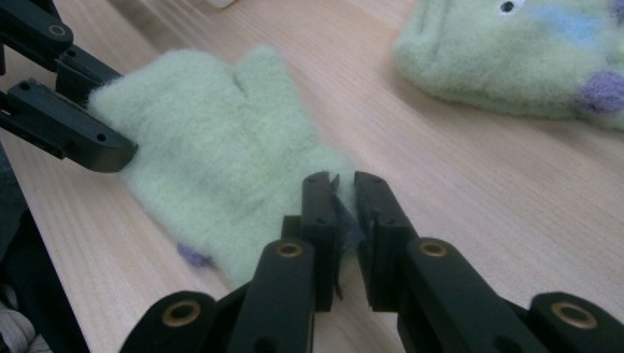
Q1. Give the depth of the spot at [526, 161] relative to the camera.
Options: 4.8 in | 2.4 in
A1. 4.8 in

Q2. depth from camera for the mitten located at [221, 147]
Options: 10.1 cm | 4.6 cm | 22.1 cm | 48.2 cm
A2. 10.1 cm

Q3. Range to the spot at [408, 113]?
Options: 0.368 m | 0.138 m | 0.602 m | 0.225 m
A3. 0.138 m

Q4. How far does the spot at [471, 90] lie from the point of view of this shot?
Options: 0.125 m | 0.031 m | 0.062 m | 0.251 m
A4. 0.125 m

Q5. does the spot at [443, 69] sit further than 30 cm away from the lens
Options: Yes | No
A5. No

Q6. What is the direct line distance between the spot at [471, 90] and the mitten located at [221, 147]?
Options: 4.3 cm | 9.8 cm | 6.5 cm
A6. 9.8 cm

